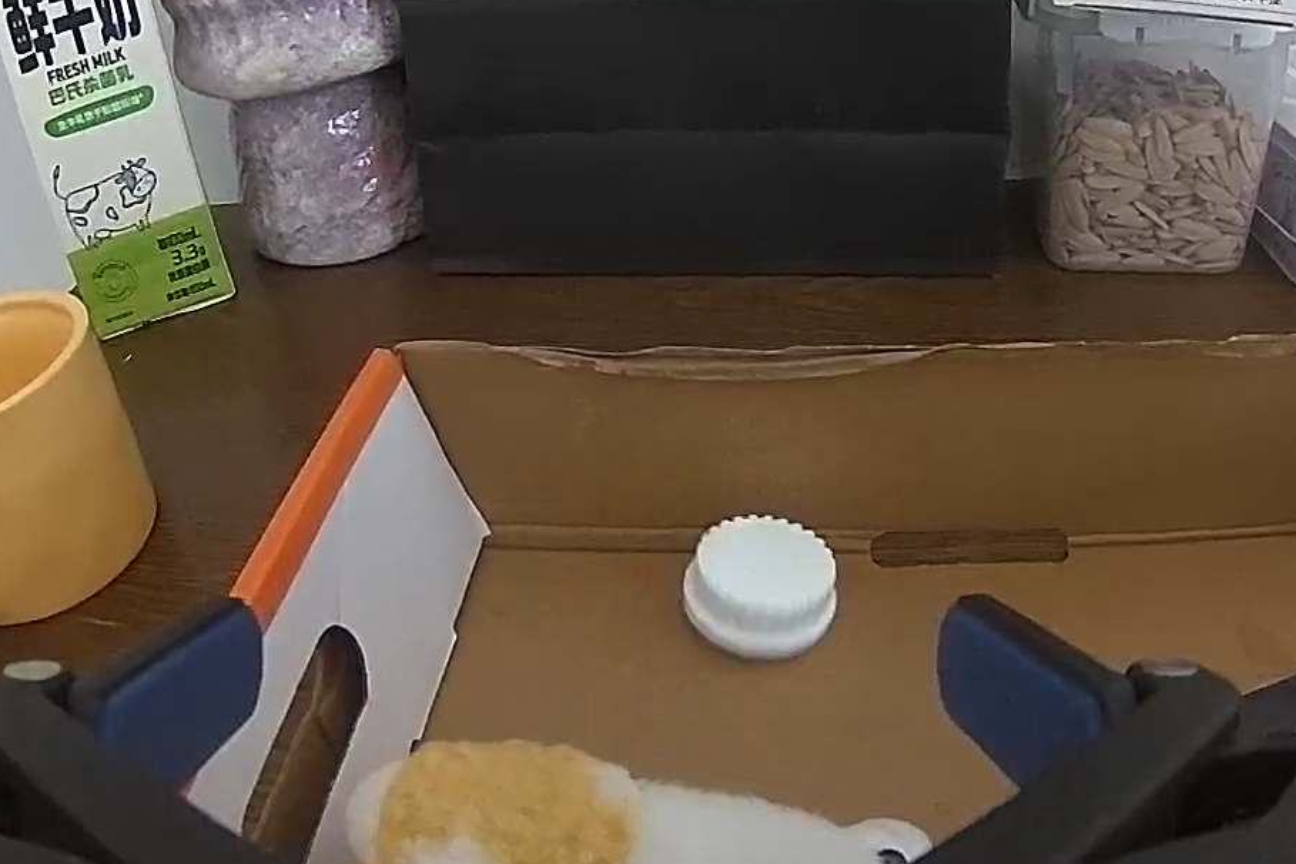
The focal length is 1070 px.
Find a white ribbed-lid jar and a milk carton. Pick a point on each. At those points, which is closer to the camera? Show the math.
White ribbed-lid jar: pixel (762, 586), depth ≈ 27.1 cm
Milk carton: pixel (96, 77), depth ≈ 41.7 cm
Depths: 27.1 < 41.7
Closer to the camera: white ribbed-lid jar
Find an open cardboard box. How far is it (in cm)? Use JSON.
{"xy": [951, 419], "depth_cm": 27.5}
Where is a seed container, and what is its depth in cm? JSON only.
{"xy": [1158, 148], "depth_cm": 39.3}
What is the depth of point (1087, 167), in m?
0.406
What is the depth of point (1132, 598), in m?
0.268
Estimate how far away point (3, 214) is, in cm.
67.0
